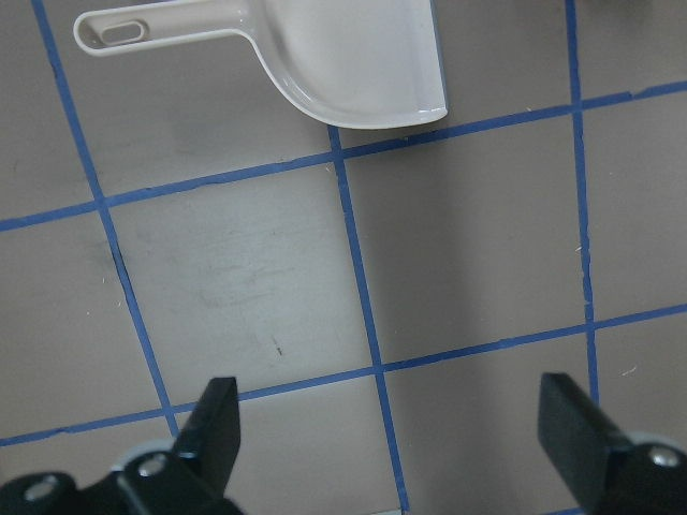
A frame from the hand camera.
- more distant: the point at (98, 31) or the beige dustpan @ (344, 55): the beige dustpan @ (344, 55)
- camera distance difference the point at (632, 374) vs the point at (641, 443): 18 inches
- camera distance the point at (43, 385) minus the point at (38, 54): 3 inches
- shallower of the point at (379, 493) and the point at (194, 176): the point at (194, 176)
